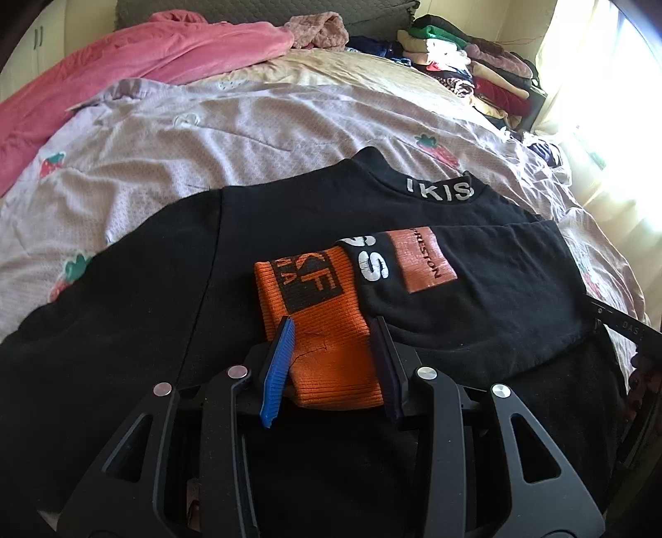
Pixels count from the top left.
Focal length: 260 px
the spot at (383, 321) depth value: 10.6 centimetres
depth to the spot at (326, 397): 9.0 centimetres
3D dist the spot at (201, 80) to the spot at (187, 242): 59.0 centimetres
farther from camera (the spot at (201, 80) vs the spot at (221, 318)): the spot at (201, 80)
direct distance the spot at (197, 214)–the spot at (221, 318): 6.9 centimetres
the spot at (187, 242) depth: 12.6 centimetres
